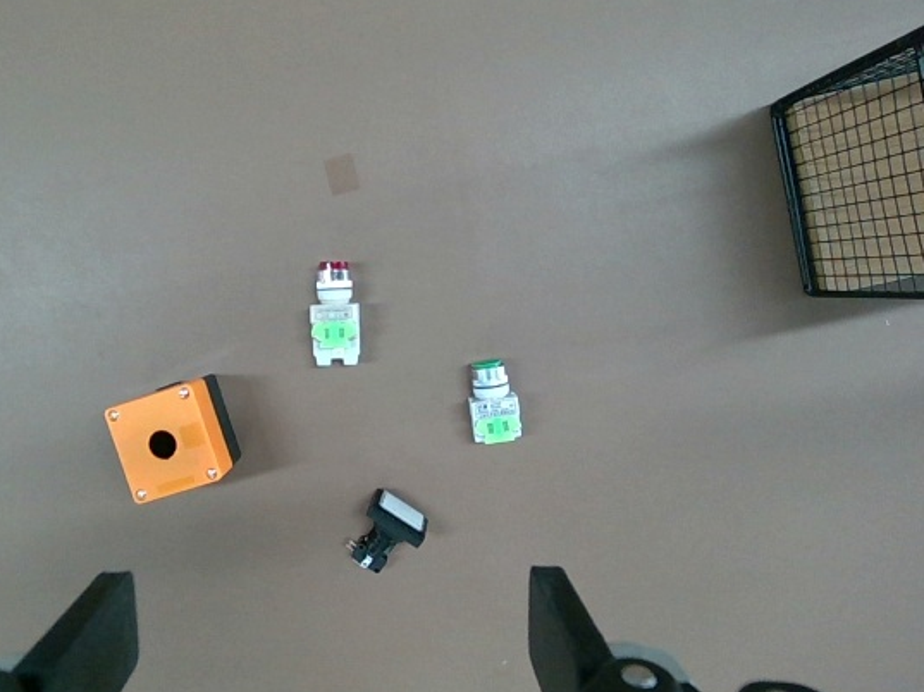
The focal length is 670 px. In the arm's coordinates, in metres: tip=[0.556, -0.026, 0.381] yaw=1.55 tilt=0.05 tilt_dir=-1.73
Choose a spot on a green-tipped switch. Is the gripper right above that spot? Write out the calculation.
Green-tipped switch: at (494, 403)
Spot straight below the gripper: (392, 370)
Error right in the picture ≈ 0.081 m
Error up in the picture ≈ -0.024 m
Picture right, in the arm's axes = (cos(yaw), sin(yaw)) = (cos(1.55), sin(1.55)) = (0.021, 1.000)
Picture up, in the arm's axes = (-sin(yaw), cos(yaw)) = (-1.000, 0.021)
Move = error right × picture right + error up × picture up = 0.081 × (0.021, 1.000) + (-0.024) × (-1.000, 0.021) = (0.026, 0.080) m
Goal = tip + move = (0.556, -0.026) + (0.026, 0.080) = (0.582, 0.054) m
Length of the move = √(0.026² + 0.080²) = 0.084 m
Lined up (within 0.02 m)? 0.084 ≥ 0.02, so no
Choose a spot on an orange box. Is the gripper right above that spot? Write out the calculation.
Orange box: at (172, 439)
Spot straight below the gripper: (392, 370)
Error right in the picture ≈ -0.165 m
Error up in the picture ≈ -0.043 m
Picture right, in the arm's axes = (cos(yaw), sin(yaw)) = (cos(1.55), sin(1.55)) = (0.021, 1.000)
Picture up, in the arm's axes = (-sin(yaw), cos(yaw)) = (-1.000, 0.021)
Move = error right × picture right + error up × picture up = -0.165 × (0.021, 1.000) + (-0.043) × (-1.000, 0.021) = (0.040, -0.166) m
Goal = tip + move = (0.556, -0.026) + (0.040, -0.166) = (0.596, -0.192) m
Length of the move = √(0.040² + (-0.166)²) = 0.171 m
Lined up (within 0.02 m)? 0.171 ≥ 0.02, so no
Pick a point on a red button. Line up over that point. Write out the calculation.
Red button: at (334, 319)
Spot straight below the gripper: (392, 370)
Error right in the picture ≈ -0.044 m
Error up in the picture ≈ 0.044 m
Picture right, in the arm's axes = (cos(yaw), sin(yaw)) = (cos(1.55), sin(1.55)) = (0.021, 1.000)
Picture up, in the arm's axes = (-sin(yaw), cos(yaw)) = (-1.000, 0.021)
Move = error right × picture right + error up × picture up = -0.044 × (0.021, 1.000) + 0.044 × (-1.000, 0.021) = (-0.045, -0.043) m
Goal = tip + move = (0.556, -0.026) + (-0.045, -0.043) = (0.511, -0.069) m
Length of the move = √((-0.045)² + (-0.043)²) = 0.062 m
Already lined up (within 0.02 m)? 0.062 ≥ 0.02, so no
